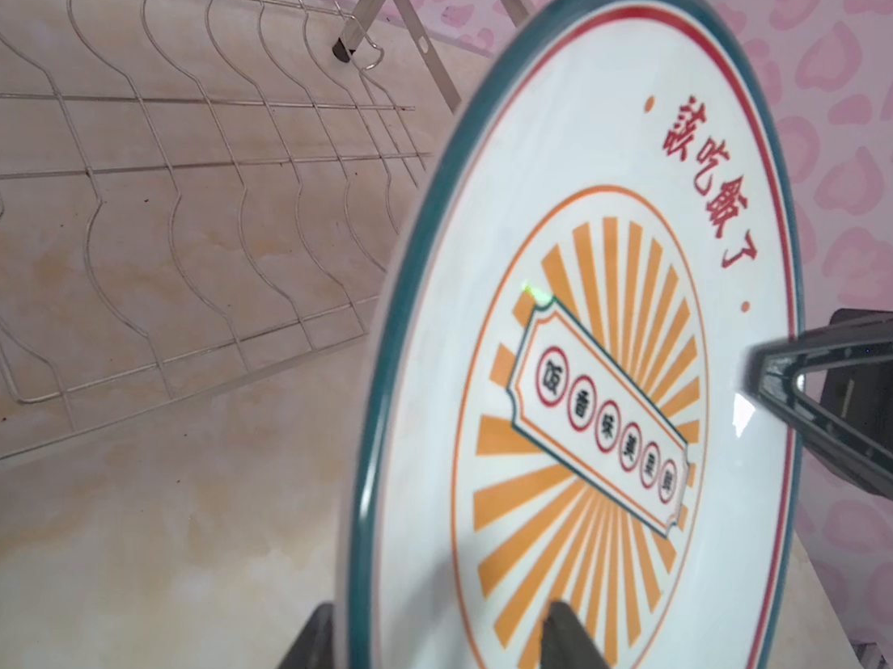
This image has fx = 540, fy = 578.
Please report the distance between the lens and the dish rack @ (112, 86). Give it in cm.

About 31.2 cm.

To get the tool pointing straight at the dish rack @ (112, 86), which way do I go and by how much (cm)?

Left by 18.4 cm, up by 6.2 cm.

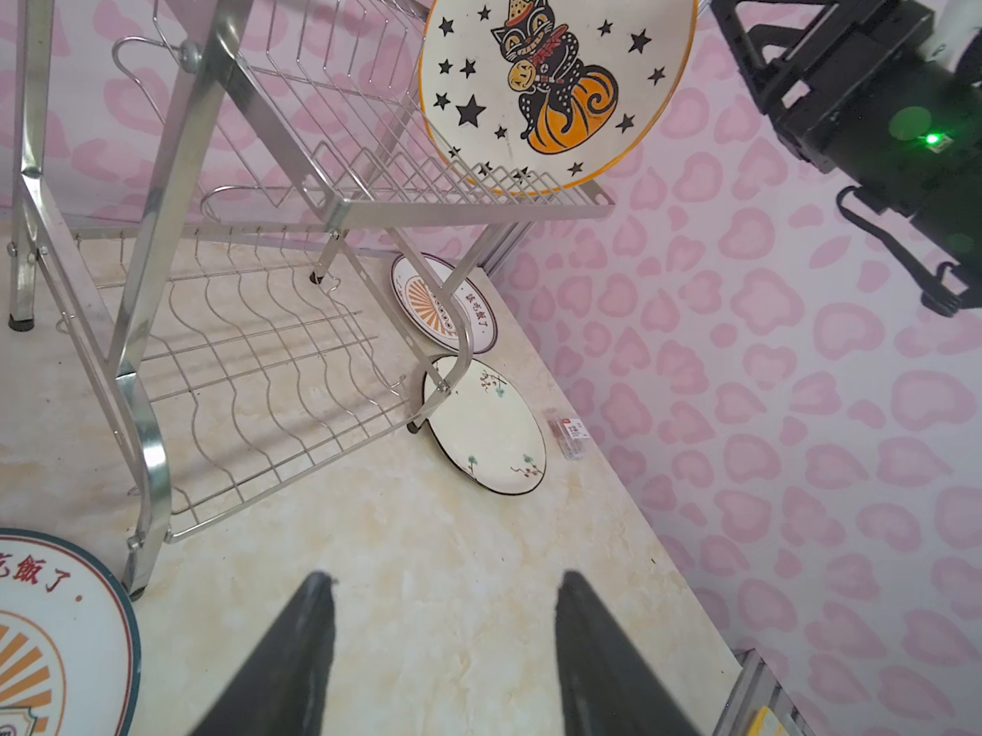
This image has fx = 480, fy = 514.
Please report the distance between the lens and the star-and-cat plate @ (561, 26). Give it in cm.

About 37.3 cm.

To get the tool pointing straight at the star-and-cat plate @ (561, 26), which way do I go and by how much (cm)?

Right by 9.9 cm, up by 11.7 cm.

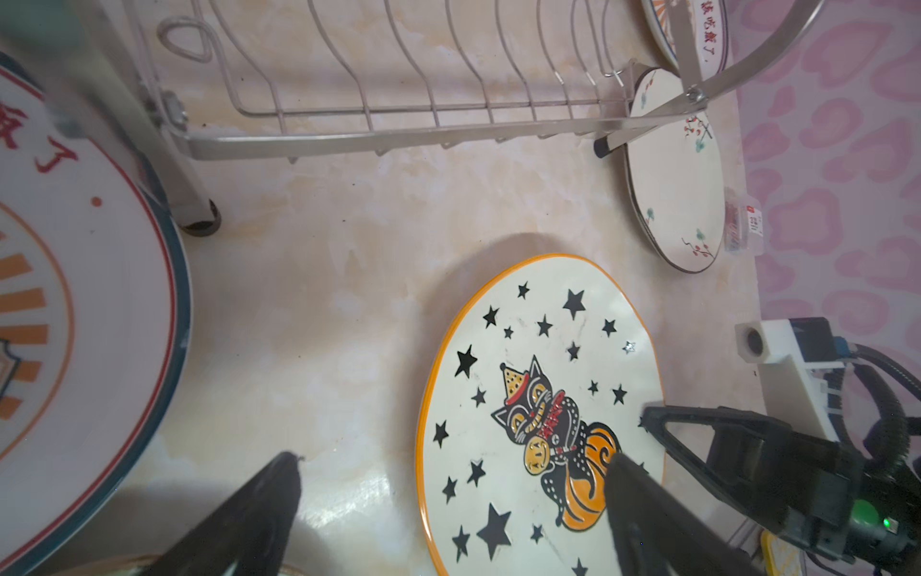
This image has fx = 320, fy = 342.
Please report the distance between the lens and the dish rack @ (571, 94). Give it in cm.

About 28.2 cm.

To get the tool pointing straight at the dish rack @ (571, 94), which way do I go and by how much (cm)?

Right by 11.2 cm, up by 10.3 cm.

